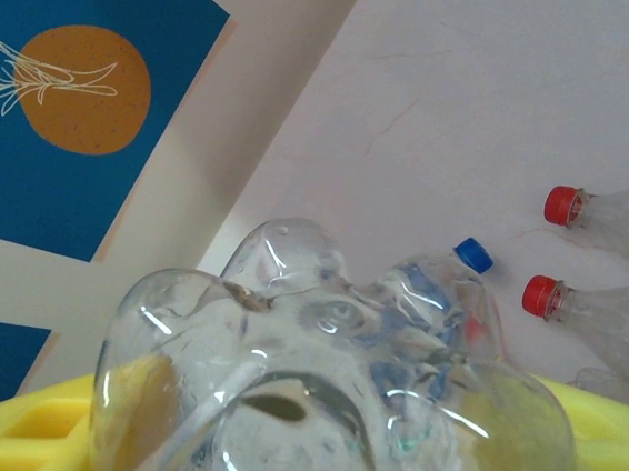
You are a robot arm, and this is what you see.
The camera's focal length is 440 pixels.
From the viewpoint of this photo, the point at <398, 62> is 21.2in away.
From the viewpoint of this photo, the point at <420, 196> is 18.1in away.
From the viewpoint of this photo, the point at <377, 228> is 19.0in away.
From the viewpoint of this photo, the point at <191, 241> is 28.5in away.
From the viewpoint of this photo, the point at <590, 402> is 2.8in away.
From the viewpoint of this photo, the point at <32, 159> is 21.0in away.
